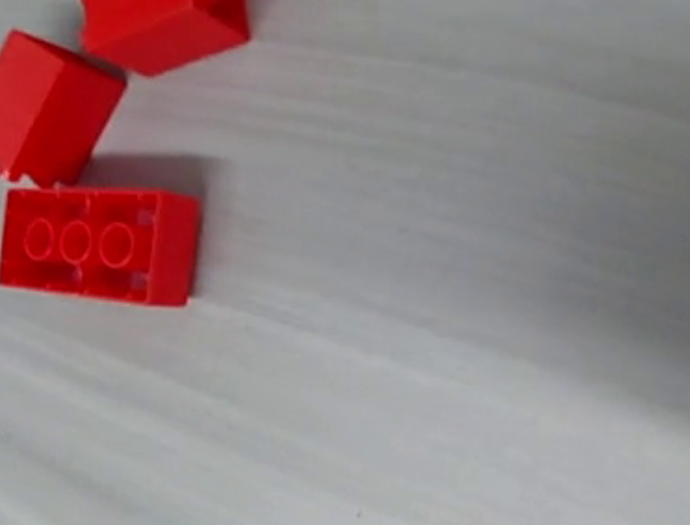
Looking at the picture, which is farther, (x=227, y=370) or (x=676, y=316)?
(x=227, y=370)

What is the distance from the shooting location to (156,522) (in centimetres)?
22.7

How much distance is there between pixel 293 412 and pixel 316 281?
3.6 centimetres

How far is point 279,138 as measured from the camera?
22.1 cm

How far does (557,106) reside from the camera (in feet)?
0.624

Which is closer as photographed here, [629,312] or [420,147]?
[629,312]

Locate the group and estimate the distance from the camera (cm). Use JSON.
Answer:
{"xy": [99, 243], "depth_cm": 21.6}

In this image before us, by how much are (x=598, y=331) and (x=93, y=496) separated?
0.540 feet

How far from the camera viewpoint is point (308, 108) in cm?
21.8

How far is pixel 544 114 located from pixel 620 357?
0.063 m

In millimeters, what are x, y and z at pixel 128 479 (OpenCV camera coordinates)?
(-67, 67, 232)

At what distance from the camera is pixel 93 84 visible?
0.231 meters

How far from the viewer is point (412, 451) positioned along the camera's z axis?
19.8 centimetres

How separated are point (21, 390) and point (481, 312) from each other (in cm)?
16.1

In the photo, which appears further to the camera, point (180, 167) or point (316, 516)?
point (180, 167)

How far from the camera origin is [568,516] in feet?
0.591

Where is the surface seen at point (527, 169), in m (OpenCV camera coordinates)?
(0.046, -0.024, 0.192)

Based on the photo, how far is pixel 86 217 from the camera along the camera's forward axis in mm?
223
